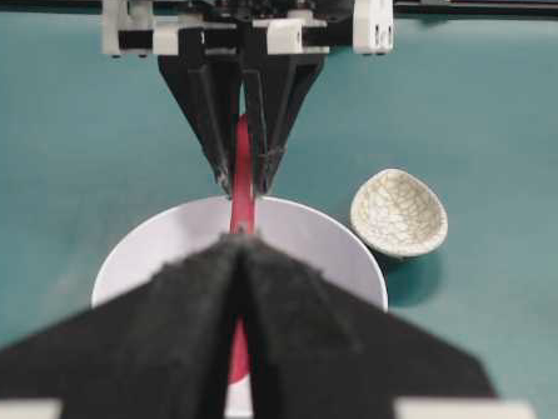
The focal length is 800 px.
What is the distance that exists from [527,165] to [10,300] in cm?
39.0

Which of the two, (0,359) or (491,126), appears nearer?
(0,359)

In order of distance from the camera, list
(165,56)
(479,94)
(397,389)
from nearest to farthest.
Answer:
(397,389), (165,56), (479,94)

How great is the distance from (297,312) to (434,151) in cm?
56.5

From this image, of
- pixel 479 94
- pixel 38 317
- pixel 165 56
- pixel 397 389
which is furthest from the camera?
pixel 479 94

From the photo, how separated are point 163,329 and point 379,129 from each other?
0.587m

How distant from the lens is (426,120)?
659 millimetres

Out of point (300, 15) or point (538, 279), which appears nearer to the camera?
point (300, 15)

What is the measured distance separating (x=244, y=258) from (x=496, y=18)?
760 mm

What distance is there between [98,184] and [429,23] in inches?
15.17

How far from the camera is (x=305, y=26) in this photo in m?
0.344

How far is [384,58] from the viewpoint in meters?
0.733

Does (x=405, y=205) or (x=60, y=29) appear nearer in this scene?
(x=405, y=205)

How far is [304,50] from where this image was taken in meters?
0.347

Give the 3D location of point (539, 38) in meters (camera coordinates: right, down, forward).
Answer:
(0.247, -0.162, 0.771)

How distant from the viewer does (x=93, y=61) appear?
711 millimetres

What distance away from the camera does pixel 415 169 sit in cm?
61.0

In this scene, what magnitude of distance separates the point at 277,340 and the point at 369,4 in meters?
0.288

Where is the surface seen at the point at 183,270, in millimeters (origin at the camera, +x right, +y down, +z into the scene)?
(-11, 7, 90)

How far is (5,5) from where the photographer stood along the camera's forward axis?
0.780 meters

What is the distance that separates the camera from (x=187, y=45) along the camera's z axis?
340 millimetres

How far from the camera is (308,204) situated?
0.573 metres

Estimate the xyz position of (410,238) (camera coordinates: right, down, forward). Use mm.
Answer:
(87, 19, 531)
